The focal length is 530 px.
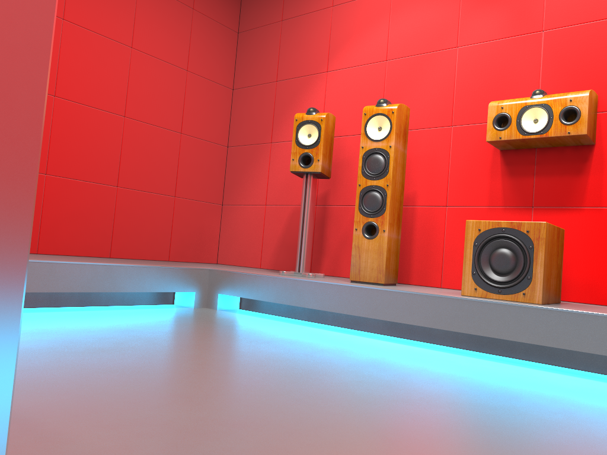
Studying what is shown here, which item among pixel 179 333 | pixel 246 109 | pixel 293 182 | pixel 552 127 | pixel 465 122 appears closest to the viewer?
pixel 179 333

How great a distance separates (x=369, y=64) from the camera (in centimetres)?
367

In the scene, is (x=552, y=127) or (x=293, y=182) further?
(x=293, y=182)

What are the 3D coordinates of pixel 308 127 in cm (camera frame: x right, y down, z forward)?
(3, -62, 325)

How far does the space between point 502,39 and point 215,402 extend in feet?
9.06

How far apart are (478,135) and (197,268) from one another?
188 centimetres

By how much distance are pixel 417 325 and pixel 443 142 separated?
135cm

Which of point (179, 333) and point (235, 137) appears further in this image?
point (235, 137)

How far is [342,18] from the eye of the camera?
3859 mm

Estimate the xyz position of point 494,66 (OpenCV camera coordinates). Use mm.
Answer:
(1134, -958, 3118)

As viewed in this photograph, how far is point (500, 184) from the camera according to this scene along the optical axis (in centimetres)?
303

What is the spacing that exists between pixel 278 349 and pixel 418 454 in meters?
1.08

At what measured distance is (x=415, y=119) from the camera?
341cm

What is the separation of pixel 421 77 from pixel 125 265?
7.10ft

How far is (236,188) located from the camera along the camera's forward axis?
14.4 ft

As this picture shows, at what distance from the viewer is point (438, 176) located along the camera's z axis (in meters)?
3.27

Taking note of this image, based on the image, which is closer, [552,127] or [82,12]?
[552,127]

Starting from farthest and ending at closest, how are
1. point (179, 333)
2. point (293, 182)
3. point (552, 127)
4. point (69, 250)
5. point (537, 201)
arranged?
point (293, 182) → point (69, 250) → point (537, 201) → point (552, 127) → point (179, 333)

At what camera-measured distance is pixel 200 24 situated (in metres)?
4.22

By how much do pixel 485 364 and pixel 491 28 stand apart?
6.78 feet

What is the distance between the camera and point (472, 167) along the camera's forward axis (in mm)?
3140

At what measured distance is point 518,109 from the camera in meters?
2.78

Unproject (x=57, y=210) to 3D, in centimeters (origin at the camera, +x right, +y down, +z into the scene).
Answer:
(-157, -11, 336)
